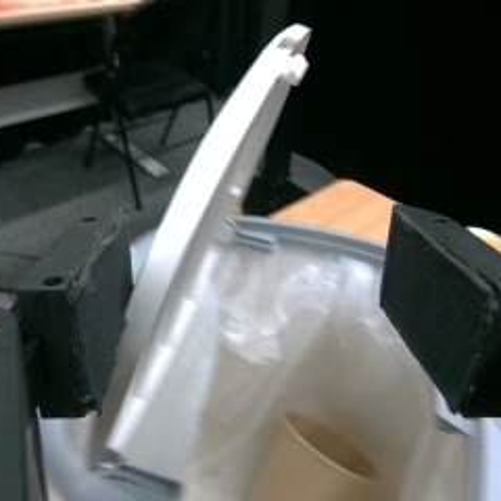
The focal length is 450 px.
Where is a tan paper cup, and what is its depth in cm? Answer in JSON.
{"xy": [318, 468], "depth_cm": 30.3}
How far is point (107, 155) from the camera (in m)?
2.26
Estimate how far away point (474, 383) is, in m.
0.08
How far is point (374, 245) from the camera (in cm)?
26.1
